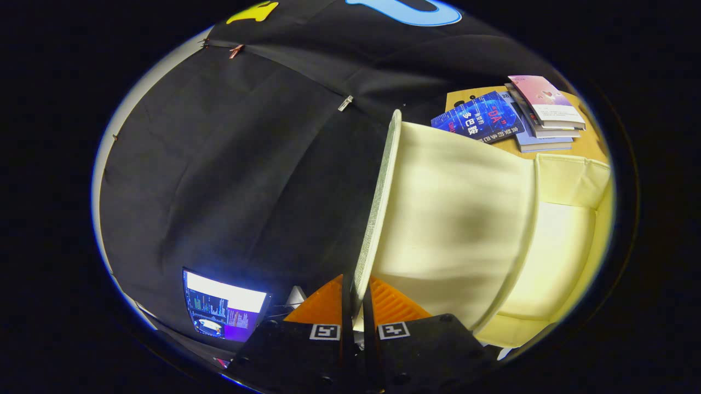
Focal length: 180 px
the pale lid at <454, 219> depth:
15 cm
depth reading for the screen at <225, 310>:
44 cm
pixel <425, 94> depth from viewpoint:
62 cm
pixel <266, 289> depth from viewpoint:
65 cm
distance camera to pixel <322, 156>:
70 cm
